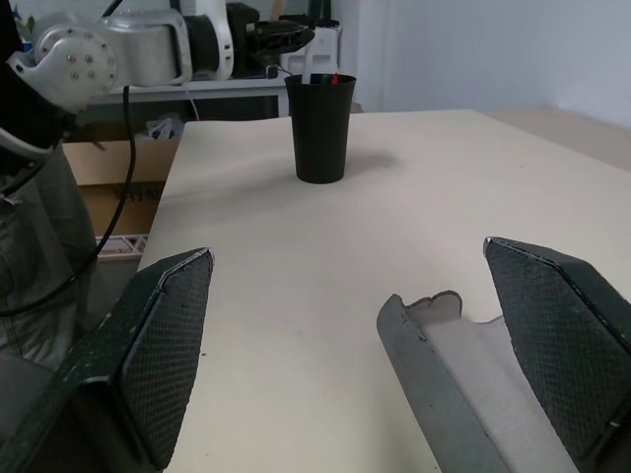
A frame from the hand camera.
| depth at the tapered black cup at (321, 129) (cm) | 43.0 |
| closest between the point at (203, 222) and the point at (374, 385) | point at (374, 385) |
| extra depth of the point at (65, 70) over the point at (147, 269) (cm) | 21.7 |
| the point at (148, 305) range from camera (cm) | 6.6 |
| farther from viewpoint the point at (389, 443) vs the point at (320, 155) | point at (320, 155) |
